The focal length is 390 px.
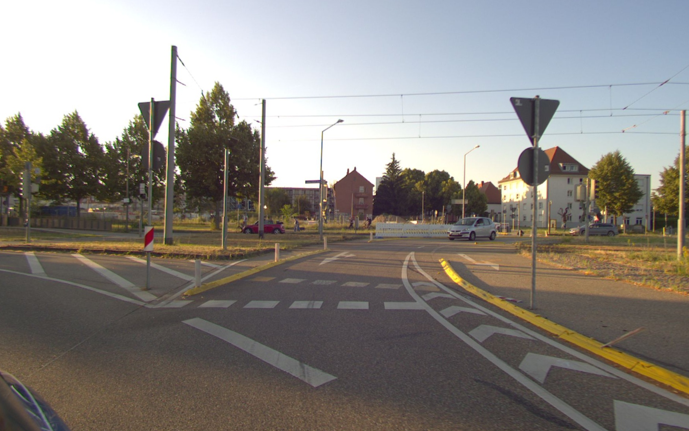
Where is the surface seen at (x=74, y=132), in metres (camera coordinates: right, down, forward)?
(-33.32, -9.88, 48.44)

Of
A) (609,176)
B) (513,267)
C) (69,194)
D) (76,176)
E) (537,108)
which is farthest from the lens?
(609,176)

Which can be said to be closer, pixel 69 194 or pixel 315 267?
pixel 315 267

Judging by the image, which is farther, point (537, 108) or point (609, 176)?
point (609, 176)

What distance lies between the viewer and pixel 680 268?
373 inches

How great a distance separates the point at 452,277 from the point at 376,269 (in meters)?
2.19

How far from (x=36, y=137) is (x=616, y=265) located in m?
56.9

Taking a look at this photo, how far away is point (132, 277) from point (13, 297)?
2537 millimetres

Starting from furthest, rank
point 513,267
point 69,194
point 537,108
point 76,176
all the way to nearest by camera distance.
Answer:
1. point 69,194
2. point 76,176
3. point 513,267
4. point 537,108

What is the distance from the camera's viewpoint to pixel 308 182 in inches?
938

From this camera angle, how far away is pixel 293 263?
39.4 ft

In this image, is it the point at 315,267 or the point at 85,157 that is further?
the point at 85,157

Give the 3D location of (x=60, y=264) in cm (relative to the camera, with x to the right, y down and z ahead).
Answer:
(-867, 145, 1206)

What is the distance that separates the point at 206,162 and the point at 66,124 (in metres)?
20.7

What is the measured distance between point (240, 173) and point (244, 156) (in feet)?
9.77

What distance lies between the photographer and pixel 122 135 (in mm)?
43623

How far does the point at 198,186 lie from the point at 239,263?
1267 inches

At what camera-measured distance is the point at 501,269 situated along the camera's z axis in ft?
34.8

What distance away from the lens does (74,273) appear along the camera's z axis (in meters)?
10.2

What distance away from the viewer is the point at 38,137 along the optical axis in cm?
5180

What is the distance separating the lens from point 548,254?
48.0 ft

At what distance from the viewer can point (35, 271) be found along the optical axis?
10.6 metres

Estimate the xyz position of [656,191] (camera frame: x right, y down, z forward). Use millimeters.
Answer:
(42839, -3240, 53420)
